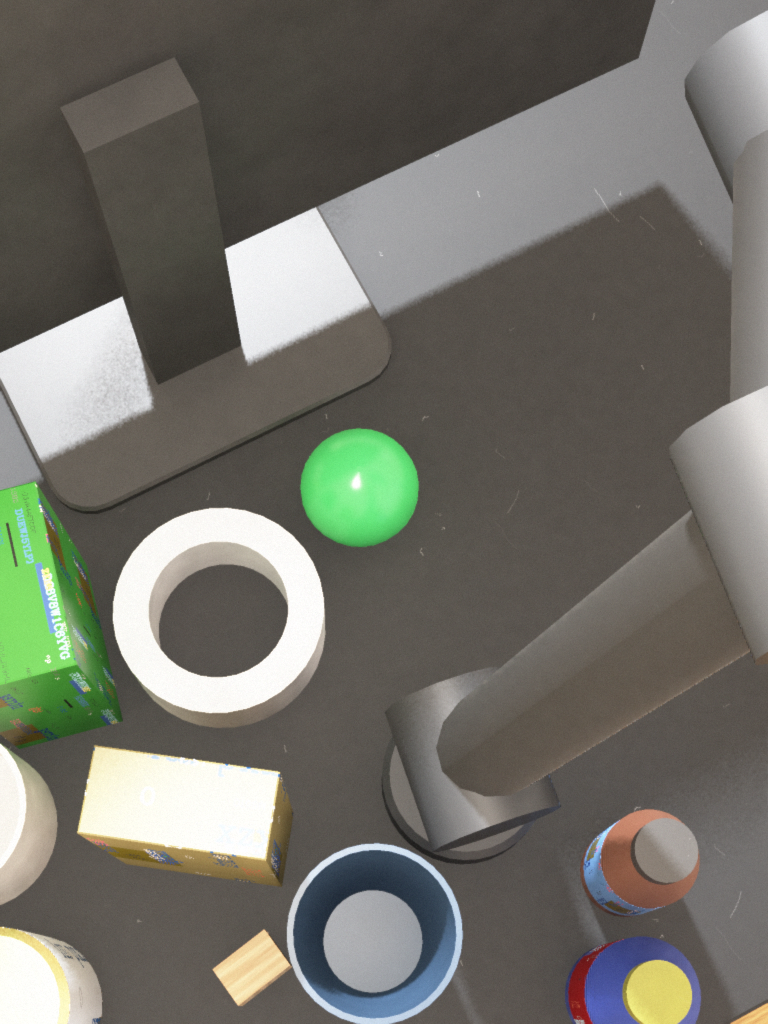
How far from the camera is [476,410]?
96.2 cm

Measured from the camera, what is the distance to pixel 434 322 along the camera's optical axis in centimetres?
97.8

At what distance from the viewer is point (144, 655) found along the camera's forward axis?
86.6cm

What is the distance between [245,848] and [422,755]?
10.8 cm

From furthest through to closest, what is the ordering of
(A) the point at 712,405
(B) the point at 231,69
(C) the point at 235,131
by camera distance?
(A) the point at 712,405 > (C) the point at 235,131 > (B) the point at 231,69

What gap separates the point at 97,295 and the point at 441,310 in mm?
218

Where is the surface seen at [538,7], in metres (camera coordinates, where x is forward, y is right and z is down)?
(0.830, 0.079, -0.260)

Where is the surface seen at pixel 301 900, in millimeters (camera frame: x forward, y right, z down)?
(783, -40, 188)

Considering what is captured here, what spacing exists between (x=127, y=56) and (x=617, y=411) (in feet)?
1.283

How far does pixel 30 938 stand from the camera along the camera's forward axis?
30.13 inches

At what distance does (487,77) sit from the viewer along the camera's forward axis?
34.29 inches

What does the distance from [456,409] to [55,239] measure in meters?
0.272

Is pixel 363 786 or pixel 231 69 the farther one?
pixel 363 786

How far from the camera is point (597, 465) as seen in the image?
3.126 feet

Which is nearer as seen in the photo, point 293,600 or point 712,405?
point 293,600

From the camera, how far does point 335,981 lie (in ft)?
2.766

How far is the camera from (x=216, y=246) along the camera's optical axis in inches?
32.76
